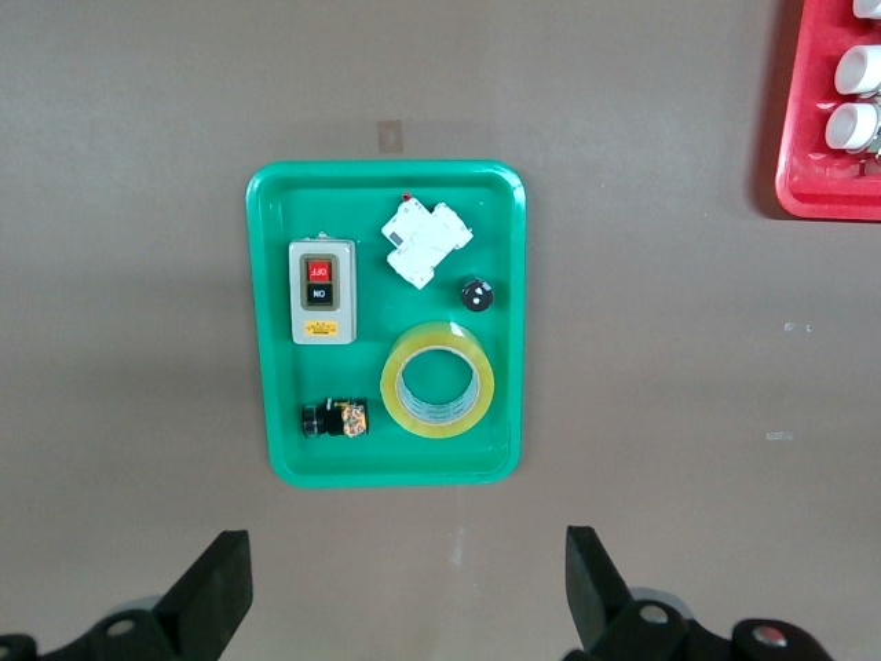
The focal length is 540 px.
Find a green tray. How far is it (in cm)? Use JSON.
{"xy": [340, 198], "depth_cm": 52.4}
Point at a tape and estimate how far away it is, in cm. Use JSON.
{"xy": [432, 420], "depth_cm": 53.8}
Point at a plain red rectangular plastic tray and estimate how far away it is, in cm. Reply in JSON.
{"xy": [823, 182], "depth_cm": 53.5}
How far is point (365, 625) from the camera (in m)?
0.643
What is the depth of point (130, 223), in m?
0.522
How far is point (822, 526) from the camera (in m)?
0.634
